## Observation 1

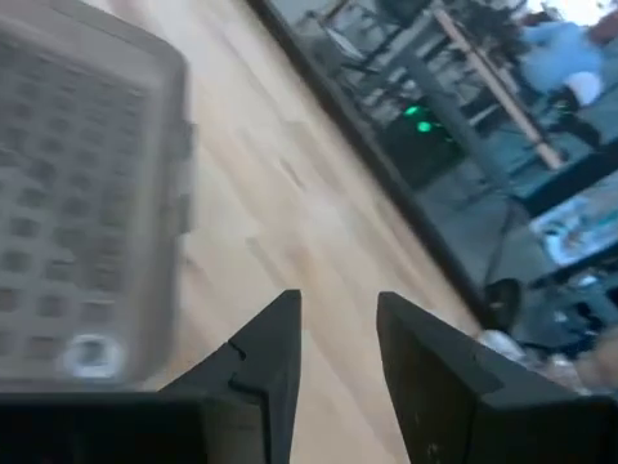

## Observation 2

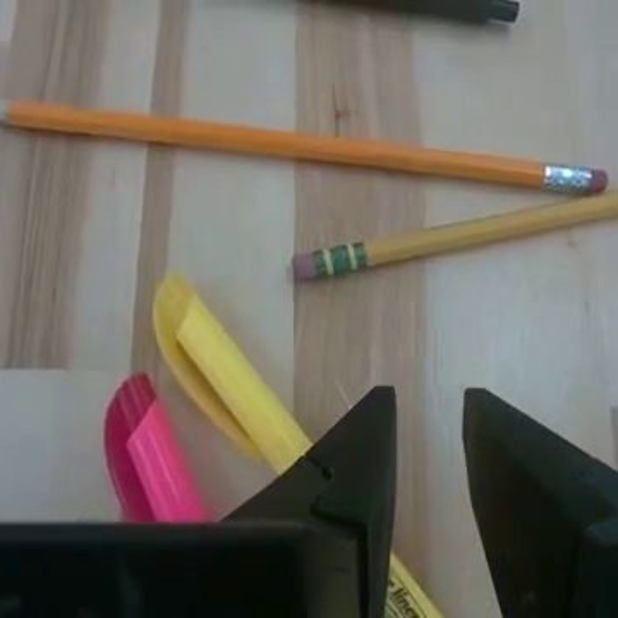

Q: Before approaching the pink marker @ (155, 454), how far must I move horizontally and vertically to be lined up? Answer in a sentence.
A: In the plane normal to the approach direction, the tool must move to align with the pink marker @ (155, 454) by 2.6 inches left and 1.0 inches down.
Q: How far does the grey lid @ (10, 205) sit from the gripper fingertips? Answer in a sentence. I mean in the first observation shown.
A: The separation between the fingertips and the grey lid @ (10, 205) measures 6.6 inches.
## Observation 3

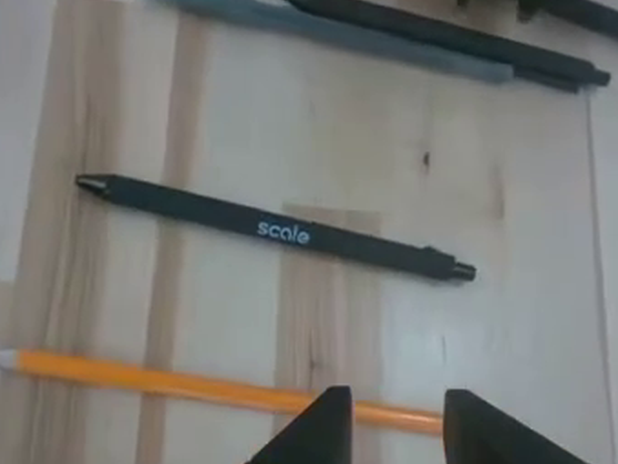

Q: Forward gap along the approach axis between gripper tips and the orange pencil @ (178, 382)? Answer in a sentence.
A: The fingertips would draw level with the orange pencil @ (178, 382) after a forward move of 3.1 inches.
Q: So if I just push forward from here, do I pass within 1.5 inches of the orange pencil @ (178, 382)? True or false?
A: false
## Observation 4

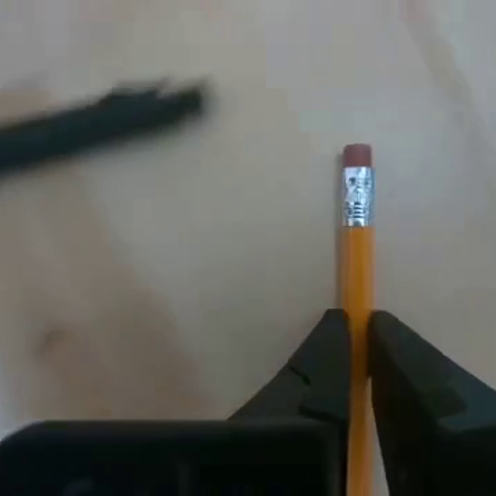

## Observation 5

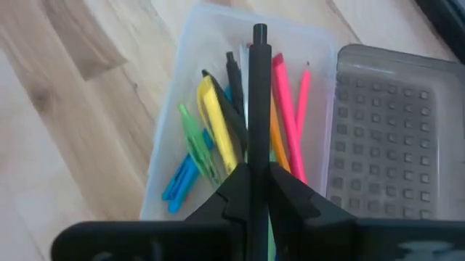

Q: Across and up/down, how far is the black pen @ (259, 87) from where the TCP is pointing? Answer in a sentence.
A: Depth aside, aligning with the black pen @ (259, 87) needs a move of 0.0 inches right and 1.5 inches up.
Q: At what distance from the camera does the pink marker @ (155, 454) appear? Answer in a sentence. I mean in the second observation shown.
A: From where the picture was taken, the pink marker @ (155, 454) is about 5.4 inches away.
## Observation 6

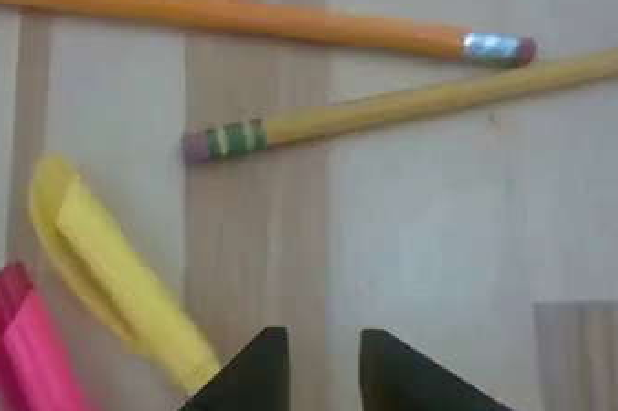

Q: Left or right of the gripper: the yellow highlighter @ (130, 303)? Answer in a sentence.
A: In the photo, the yellow highlighter @ (130, 303) is found to the left of the gripper.
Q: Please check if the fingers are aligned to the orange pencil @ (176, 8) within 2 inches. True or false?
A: false
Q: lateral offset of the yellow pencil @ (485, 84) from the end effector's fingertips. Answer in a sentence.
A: To be in line with the yellow pencil @ (485, 84), the fingertips should slide 1.9 inches right.
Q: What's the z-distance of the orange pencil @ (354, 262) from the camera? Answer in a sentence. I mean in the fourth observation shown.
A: The orange pencil @ (354, 262) appears at a camera distance of 4.0 inches.
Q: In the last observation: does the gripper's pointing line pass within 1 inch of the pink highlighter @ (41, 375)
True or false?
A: false
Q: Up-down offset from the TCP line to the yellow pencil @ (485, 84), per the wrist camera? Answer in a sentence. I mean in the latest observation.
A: Seen from the wrist camera, the yellow pencil @ (485, 84) sits off the gripper axis vertically, at 1.6 inches up.
